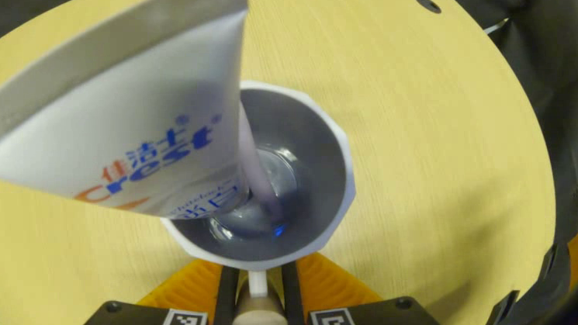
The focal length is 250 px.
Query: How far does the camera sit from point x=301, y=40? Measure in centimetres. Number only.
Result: 22.4
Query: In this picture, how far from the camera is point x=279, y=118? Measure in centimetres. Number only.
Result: 11.9
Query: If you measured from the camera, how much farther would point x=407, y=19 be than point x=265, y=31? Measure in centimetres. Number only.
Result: 4.1
